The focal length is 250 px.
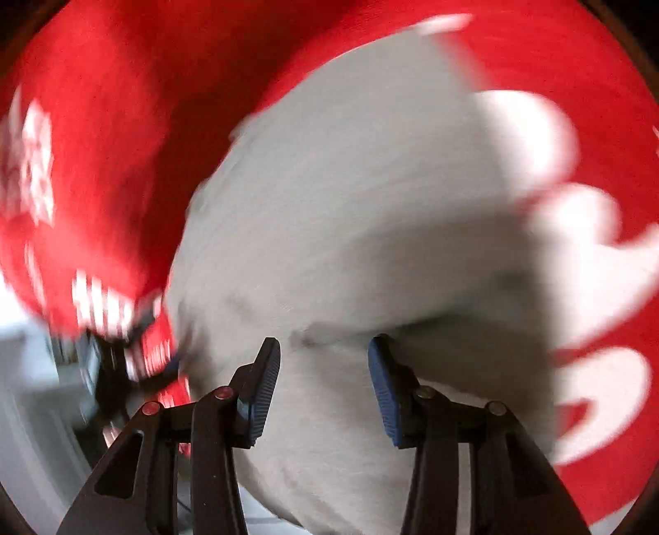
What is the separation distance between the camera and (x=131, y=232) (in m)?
0.282

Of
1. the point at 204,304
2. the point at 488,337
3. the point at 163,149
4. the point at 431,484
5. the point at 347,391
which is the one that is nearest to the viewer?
the point at 431,484

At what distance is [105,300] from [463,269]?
0.744 m

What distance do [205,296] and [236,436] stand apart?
229 mm

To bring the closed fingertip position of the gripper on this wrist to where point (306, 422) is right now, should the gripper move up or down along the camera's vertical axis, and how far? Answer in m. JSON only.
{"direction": "down", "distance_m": 0.060}

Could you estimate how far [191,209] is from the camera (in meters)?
0.295

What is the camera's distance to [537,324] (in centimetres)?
7.8

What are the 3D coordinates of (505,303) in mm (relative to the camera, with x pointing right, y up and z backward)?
(78, -10, -88)

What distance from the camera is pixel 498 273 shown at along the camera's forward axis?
0.090 meters

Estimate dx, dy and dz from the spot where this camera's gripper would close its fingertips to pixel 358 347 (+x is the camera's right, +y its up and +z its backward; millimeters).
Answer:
(18, 0, -3)

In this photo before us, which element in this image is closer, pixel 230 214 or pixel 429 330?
pixel 429 330

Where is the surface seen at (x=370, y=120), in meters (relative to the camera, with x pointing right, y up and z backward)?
(0.028, 0.094, -0.127)

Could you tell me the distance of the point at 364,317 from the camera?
0.132 m

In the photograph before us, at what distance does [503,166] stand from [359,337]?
0.113 m

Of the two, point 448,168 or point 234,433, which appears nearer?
point 234,433

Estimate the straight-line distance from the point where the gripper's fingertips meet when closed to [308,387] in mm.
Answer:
42

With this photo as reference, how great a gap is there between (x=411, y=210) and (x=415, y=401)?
0.086 m

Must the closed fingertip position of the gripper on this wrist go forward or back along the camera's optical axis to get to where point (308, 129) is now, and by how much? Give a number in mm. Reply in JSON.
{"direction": "forward", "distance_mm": 29}

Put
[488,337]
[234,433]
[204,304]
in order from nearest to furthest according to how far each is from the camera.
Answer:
[234,433] → [488,337] → [204,304]

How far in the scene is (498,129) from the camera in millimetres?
82

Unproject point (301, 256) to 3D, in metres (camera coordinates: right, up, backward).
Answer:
(-0.014, 0.015, -0.163)

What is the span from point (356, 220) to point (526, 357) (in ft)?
0.364

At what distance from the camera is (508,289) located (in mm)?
87

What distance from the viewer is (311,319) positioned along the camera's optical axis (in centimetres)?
15.7

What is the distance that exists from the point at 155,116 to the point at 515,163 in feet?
0.881

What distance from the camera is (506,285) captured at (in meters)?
0.088
